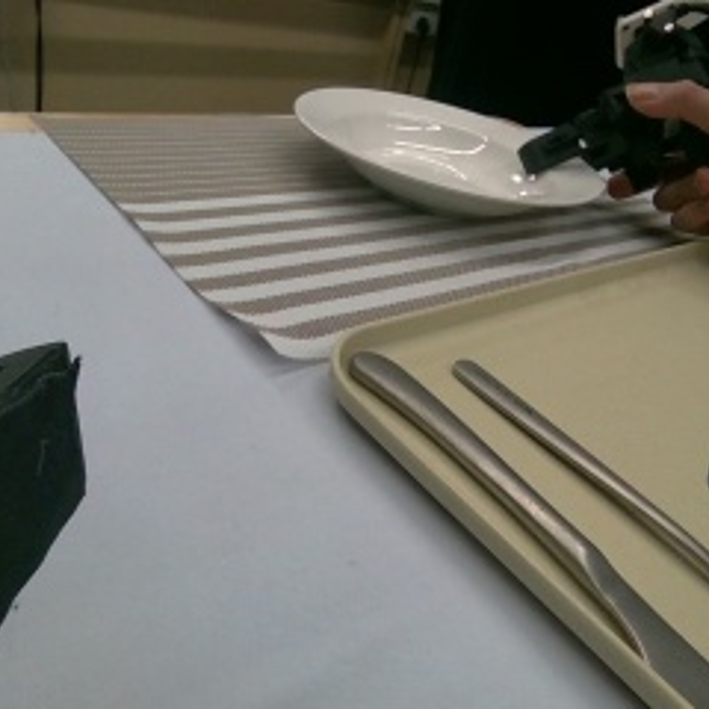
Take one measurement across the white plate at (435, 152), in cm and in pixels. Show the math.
Physical span ≈ 19.8 cm
Edges: (298, 118), (591, 200)
Span in pixels = √((591 - 298)² + (200 - 118)²) = 304 px
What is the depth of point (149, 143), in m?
0.419
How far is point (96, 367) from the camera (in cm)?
22.1
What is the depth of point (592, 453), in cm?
23.4
